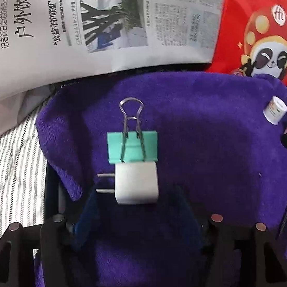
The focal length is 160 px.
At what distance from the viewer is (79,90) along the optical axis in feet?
0.485

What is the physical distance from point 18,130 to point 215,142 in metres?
0.240

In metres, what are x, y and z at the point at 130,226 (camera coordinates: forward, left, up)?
(0.109, 0.010, -0.063)

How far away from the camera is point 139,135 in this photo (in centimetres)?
13.1

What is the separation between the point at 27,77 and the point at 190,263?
0.178 metres

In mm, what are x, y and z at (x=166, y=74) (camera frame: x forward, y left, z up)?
(163, -26, 76)

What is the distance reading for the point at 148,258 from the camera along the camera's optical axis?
96 millimetres

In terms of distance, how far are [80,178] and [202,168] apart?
0.344ft

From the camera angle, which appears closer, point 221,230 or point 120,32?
point 221,230

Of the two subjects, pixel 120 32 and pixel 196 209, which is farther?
pixel 120 32

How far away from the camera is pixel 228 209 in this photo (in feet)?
0.383

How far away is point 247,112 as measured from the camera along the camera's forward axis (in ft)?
0.609

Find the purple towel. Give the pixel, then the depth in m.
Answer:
[192, 126], 0.164 m

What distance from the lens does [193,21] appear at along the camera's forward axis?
0.131 metres

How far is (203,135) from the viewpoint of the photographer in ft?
0.521

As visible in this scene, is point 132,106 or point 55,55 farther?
point 132,106

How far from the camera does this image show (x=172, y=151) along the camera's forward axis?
14.7 cm

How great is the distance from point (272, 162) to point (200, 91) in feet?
0.405
